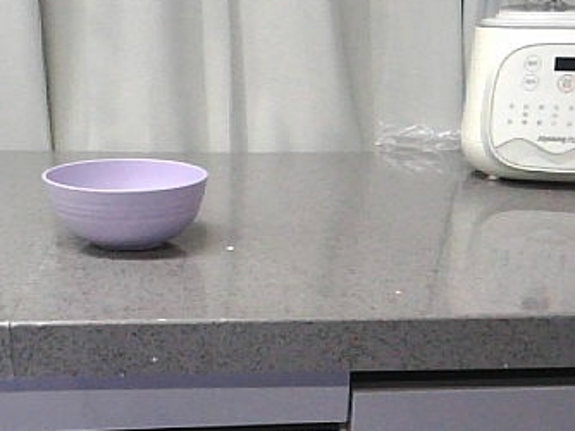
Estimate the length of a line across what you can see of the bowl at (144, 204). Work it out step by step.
True size ~ 11.6 cm
Edges: (52, 204), (200, 204)
Size in pixels = 200 - 52 = 148 px
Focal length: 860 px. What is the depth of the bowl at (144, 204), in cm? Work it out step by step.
Depth = focal length * true size / size in pixels = 860 * 11.6 / 148 = 67.4 cm
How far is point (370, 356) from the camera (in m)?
0.578
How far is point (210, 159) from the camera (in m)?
1.100
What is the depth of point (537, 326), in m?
0.581
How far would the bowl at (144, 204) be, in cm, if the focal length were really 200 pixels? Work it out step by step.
Depth = focal length * true size / size in pixels = 200 * 11.6 / 148 = 15.7 cm
